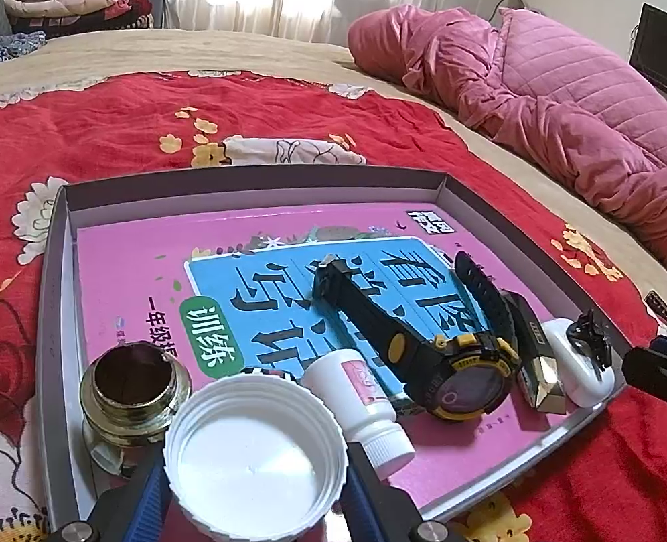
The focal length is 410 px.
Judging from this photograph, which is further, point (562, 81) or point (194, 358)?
point (562, 81)

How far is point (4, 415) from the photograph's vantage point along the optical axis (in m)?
0.109

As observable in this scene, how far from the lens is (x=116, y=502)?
2.82 inches

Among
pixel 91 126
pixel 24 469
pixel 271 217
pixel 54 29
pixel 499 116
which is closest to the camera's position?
pixel 24 469

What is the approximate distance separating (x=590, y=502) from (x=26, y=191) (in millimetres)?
391

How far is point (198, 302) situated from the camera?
0.188 m

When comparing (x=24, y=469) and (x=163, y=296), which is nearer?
(x=24, y=469)

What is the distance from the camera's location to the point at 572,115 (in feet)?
2.278

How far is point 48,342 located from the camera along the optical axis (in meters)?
0.119

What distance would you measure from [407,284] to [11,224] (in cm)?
24.8

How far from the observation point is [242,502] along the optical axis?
9.0 cm

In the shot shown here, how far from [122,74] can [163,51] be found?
0.428 meters

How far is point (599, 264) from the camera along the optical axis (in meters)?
0.388

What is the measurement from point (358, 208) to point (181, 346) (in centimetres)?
18.6

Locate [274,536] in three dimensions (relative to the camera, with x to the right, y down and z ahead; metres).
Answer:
(-0.012, 0.062, 0.082)

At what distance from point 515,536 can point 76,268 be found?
0.251 m

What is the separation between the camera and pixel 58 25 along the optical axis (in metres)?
1.192

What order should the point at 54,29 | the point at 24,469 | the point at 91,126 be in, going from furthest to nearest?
the point at 54,29
the point at 91,126
the point at 24,469

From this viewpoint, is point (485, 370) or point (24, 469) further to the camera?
point (485, 370)

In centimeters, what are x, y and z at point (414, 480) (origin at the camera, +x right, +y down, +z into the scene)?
(3.4, 7.8, 14.2)

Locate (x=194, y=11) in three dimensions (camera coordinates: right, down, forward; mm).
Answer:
(-779, -1736, 2188)

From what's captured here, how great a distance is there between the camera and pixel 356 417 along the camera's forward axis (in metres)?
0.128

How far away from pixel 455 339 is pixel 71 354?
152mm
